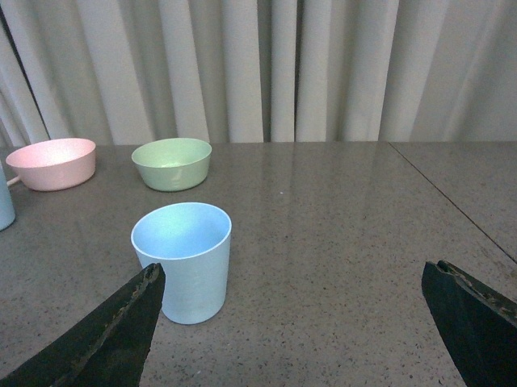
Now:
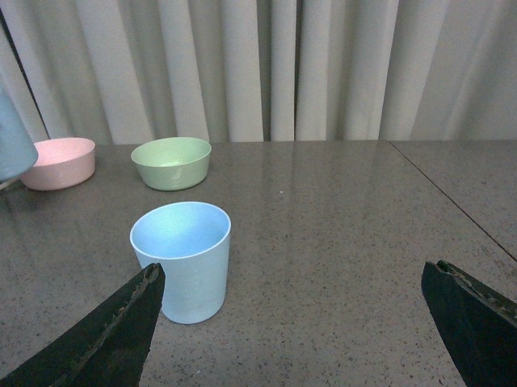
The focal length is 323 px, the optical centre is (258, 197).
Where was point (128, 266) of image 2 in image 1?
[129, 266]
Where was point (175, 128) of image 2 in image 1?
[176, 129]
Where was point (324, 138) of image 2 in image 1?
[324, 139]
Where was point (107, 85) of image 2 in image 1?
[108, 85]
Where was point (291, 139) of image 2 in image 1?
[291, 140]
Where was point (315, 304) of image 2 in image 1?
[315, 304]
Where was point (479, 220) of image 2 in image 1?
[478, 221]
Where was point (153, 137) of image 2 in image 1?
[154, 138]
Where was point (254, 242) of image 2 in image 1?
[254, 242]
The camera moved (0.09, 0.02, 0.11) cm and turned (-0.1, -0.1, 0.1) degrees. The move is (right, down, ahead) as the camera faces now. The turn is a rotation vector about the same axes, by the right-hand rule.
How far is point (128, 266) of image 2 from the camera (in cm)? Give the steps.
Same point in image 1: (129, 266)
Lens distortion: small
Corrected for the turn = (129, 266) rotated by (0.1, 0.1, -0.1) degrees = (130, 266)
Parallax in x = 130 - 128 = 2 px, too small to triangulate
Depth ≈ 33.4 cm
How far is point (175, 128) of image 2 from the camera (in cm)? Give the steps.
Same point in image 1: (176, 129)
Lens distortion: small
Corrected for the turn = (176, 129) rotated by (0.1, 0.1, -0.1) degrees = (176, 129)
Parallax in x = 176 - 175 = 1 px, too small to triangulate
Depth ≈ 66.7 cm
